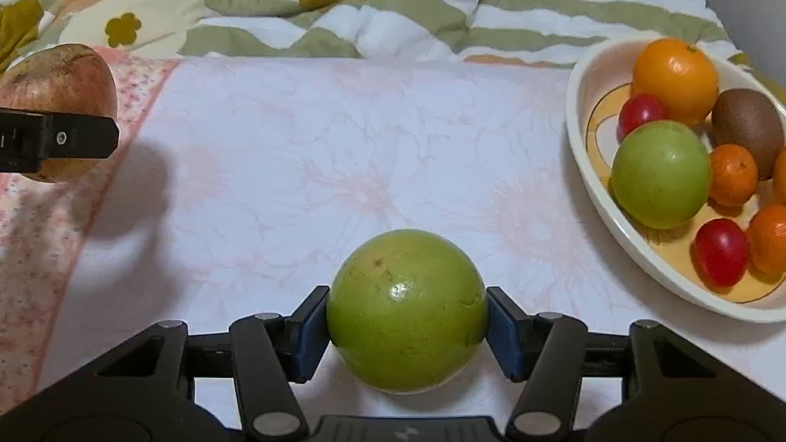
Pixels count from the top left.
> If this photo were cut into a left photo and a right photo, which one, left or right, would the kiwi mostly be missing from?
left
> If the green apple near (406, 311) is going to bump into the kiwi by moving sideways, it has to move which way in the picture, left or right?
right
